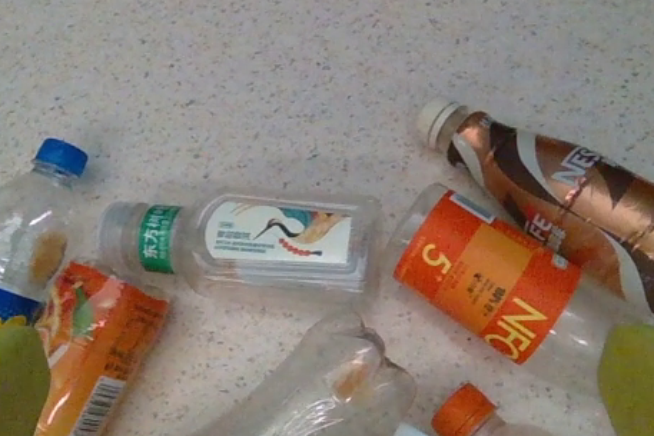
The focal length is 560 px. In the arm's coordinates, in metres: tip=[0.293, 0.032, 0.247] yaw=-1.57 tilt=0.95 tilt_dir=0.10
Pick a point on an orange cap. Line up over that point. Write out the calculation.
Orange cap: pixel (468, 408)
Going straight down, the gripper lands at: (379, 409)
Gap right in the picture ≈ 0.041 m
Gap up in the picture ≈ 0.001 m
Picture right, in the arm's axes = (cos(yaw), sin(yaw)) = (cos(-1.57), sin(-1.57)) = (0.001, -1.000)
Picture up, in the arm's axes = (-sin(yaw), cos(yaw)) = (1.000, 0.001)
Move = gap right · picture right + gap up · picture up = 0.041 · (0.001, -1.000) + 0.001 · (1.000, 0.001) = (0.001, -0.041) m
New position = tip + move = (0.293, 0.032) + (0.001, -0.041) = (0.294, -0.009) m
Distance to move = √(0.001² + (-0.041)²) = 0.041 m
Already lined up (within 0.02 m)? 0.041 ≥ 0.02, so no
